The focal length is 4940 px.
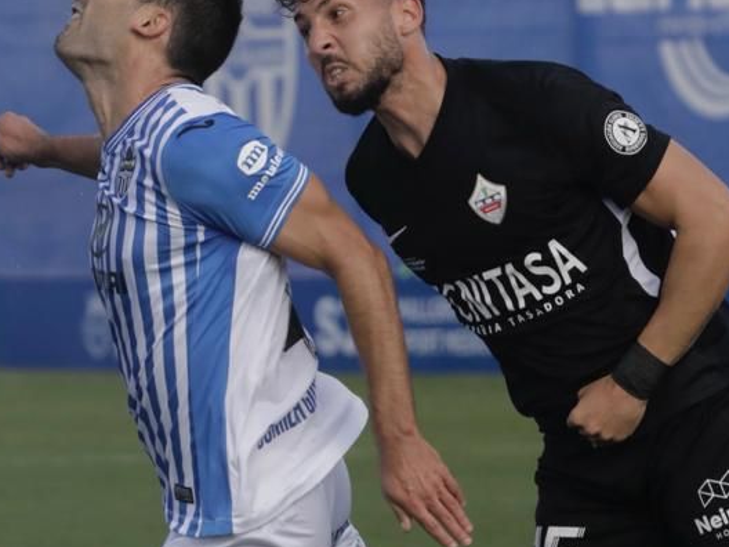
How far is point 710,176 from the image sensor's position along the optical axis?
37.2ft

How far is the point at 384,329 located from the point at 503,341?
1383mm

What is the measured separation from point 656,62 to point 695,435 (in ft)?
116

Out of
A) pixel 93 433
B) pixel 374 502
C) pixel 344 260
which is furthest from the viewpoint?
pixel 93 433

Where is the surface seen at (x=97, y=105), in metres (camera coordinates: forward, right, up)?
(11.40, -0.62, 0.39)

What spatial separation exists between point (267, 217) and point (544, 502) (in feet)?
6.63

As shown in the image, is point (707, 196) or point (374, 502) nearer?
point (707, 196)

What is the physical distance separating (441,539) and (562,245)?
129cm

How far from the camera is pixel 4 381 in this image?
4654 centimetres

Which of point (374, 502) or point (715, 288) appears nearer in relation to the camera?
point (715, 288)

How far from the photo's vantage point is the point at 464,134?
11.6 m

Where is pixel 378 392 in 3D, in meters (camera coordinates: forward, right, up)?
(10.67, 0.03, -0.26)

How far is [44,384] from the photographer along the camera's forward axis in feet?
150

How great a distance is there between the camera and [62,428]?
3672 centimetres

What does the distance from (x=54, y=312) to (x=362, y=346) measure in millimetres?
38670

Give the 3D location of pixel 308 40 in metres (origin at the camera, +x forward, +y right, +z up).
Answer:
(11.36, -0.13, 0.53)

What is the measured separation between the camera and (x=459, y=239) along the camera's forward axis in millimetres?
11702

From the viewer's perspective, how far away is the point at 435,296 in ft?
148

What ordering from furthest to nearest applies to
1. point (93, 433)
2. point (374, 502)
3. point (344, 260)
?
point (93, 433) → point (374, 502) → point (344, 260)

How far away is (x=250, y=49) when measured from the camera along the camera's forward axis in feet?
167

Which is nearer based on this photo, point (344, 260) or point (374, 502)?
point (344, 260)

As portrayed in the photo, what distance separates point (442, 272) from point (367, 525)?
1349 cm

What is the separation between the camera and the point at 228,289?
1083 cm
